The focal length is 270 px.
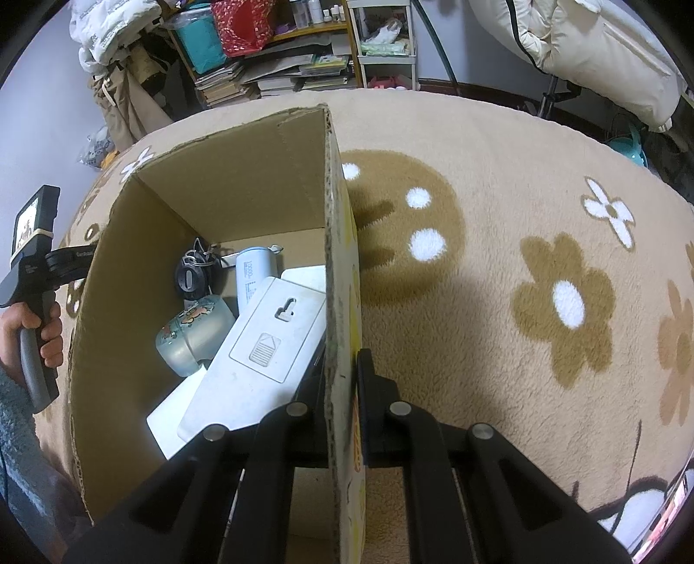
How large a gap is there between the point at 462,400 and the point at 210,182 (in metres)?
0.212

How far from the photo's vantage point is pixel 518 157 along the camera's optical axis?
0.217 meters

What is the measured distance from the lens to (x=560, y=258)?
164 mm

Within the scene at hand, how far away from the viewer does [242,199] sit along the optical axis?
0.567 feet

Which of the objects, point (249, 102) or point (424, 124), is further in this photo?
point (249, 102)

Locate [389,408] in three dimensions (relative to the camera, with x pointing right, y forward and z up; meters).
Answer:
(0.014, 0.076, -0.037)

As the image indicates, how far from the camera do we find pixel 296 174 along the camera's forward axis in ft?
0.506

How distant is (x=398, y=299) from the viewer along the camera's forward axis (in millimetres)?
173

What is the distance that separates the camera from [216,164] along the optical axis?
0.459ft

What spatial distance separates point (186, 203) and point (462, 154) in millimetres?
252

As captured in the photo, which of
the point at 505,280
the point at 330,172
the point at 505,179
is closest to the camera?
the point at 330,172

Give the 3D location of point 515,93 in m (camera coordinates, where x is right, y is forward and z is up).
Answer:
(0.796, 0.809, 0.911)

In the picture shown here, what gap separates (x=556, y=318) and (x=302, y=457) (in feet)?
0.608

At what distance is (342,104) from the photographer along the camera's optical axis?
0.295 m

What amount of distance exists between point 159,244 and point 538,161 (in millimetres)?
369

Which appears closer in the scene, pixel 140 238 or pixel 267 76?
pixel 140 238

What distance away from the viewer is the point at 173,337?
0.136 metres
